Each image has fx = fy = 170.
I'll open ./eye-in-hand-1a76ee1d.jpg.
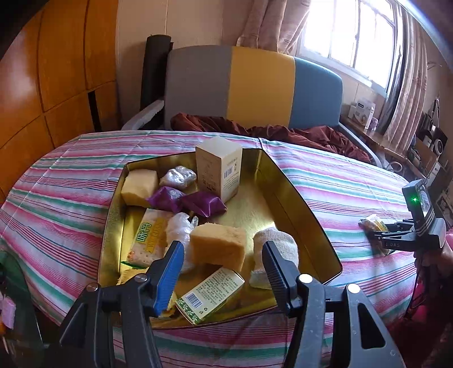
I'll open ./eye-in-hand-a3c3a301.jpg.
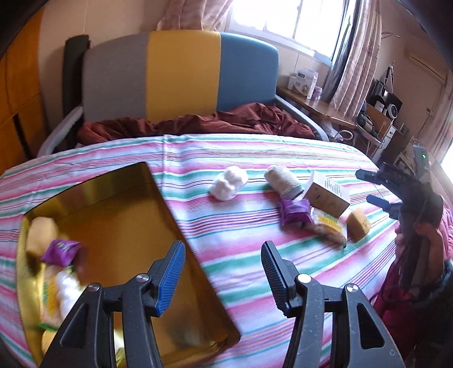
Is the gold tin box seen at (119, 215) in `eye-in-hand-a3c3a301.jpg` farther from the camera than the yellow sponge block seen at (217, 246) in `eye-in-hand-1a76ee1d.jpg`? yes
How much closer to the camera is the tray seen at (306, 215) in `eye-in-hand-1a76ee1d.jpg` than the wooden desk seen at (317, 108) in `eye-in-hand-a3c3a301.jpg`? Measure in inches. 27.2 in
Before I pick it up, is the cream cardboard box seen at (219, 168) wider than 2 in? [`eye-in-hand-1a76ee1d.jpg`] yes
